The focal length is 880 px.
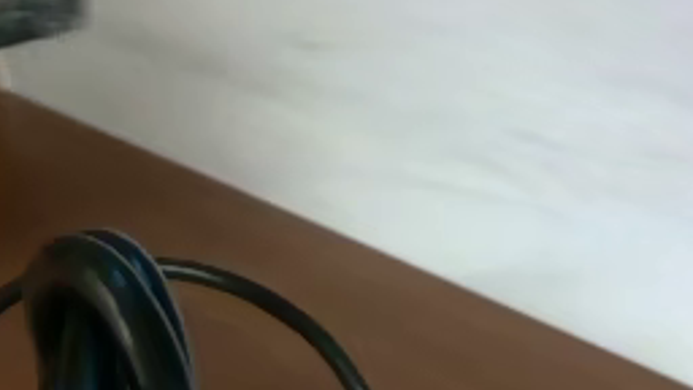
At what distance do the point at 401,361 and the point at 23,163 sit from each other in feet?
1.628

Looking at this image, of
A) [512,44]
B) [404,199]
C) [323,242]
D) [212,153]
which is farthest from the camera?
[212,153]

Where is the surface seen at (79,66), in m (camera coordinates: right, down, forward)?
(-0.289, -0.143, 0.942)

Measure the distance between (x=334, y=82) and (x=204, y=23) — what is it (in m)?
0.143

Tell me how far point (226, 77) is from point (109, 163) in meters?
0.196

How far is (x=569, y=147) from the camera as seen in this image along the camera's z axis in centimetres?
61.2

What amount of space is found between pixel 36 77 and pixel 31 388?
50.0cm

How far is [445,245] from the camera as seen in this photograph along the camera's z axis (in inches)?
28.30

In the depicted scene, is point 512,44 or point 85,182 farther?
point 85,182

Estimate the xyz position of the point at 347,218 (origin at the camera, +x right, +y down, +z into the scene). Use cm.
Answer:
(-0.2, 2.0, 77.8)

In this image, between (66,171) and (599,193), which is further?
(66,171)

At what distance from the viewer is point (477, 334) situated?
68.2 cm

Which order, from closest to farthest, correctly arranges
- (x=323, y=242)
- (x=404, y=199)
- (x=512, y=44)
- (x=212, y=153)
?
1. (x=512, y=44)
2. (x=404, y=199)
3. (x=323, y=242)
4. (x=212, y=153)

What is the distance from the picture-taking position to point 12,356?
663 millimetres

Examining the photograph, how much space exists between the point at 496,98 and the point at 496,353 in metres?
0.179

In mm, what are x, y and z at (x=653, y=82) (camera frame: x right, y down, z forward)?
(167, -61, 560)

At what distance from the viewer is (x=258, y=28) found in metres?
0.741

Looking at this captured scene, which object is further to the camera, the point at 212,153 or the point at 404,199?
the point at 212,153

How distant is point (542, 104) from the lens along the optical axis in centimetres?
61.1

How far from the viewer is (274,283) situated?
2.418 ft

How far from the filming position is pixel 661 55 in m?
0.550

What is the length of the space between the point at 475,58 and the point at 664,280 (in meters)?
0.185

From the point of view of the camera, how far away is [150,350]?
78mm
